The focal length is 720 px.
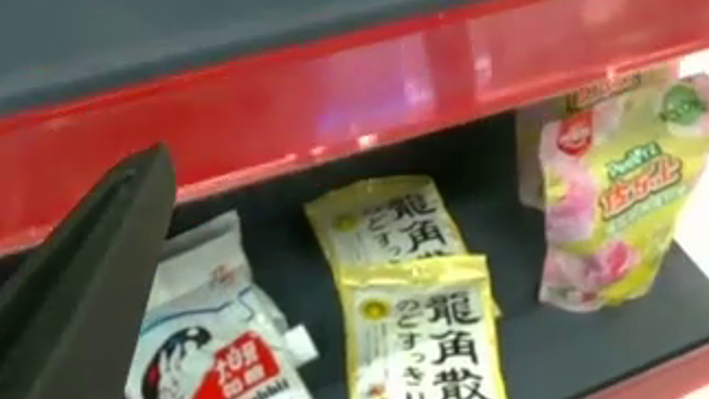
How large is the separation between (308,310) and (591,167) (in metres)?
0.28

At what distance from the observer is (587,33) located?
0.861 feet

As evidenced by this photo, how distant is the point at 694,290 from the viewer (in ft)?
2.14

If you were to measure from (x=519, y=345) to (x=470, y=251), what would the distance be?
10.8 centimetres

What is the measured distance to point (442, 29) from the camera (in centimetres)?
24.5

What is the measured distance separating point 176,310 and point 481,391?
0.26 metres

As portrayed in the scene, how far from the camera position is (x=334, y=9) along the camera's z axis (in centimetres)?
24.4

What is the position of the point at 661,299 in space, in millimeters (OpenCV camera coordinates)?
(285, 93, 646)

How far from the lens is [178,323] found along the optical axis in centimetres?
59.1

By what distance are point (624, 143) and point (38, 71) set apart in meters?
0.45

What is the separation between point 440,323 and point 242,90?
16.44 inches

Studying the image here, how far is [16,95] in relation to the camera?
0.731ft

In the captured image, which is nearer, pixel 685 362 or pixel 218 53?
pixel 218 53

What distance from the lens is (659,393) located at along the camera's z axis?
62.0cm

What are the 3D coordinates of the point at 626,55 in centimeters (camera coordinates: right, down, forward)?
(10.5, -5.5, 27.1)

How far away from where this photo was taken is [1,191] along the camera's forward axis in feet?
0.73

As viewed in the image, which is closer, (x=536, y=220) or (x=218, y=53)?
(x=218, y=53)

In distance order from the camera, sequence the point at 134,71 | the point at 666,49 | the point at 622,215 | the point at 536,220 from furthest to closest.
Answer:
the point at 536,220 > the point at 622,215 > the point at 666,49 > the point at 134,71

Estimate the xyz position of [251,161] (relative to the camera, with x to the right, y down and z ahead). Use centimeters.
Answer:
(-3.3, -1.2, 24.0)

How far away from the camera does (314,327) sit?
637 millimetres

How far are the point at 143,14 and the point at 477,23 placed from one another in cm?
11.4

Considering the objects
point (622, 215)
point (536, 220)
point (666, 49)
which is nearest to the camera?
point (666, 49)
